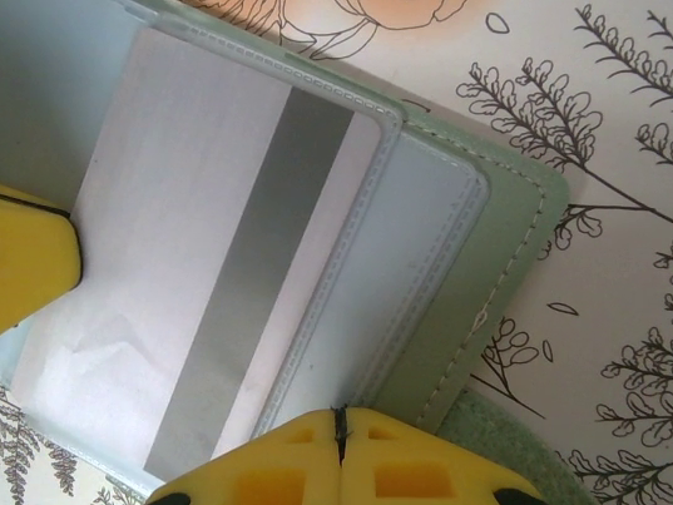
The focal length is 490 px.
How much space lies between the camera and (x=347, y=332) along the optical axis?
9.1 cm

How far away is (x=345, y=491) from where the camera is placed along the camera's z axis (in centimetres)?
6.3

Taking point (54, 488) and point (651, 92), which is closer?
point (651, 92)

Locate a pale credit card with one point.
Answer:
(199, 262)

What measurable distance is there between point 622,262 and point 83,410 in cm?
11.1

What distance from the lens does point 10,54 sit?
0.348 ft

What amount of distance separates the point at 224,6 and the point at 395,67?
1.54 inches

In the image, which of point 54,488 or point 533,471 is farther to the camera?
point 54,488

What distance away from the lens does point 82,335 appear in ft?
0.34

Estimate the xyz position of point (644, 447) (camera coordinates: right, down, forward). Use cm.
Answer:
(5.2, 3.3, 8.3)

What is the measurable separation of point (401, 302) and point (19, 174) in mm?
89

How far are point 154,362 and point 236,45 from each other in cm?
6.6

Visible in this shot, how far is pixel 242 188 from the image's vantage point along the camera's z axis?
0.09 m

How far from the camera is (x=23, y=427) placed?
0.422ft

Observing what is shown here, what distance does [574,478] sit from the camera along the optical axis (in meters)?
0.09

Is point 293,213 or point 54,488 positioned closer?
point 293,213

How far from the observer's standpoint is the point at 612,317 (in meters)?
0.08

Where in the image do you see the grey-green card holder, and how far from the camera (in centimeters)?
(500, 262), 8.6 centimeters

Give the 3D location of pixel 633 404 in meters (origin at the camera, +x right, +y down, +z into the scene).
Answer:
(0.051, 0.026, 0.083)
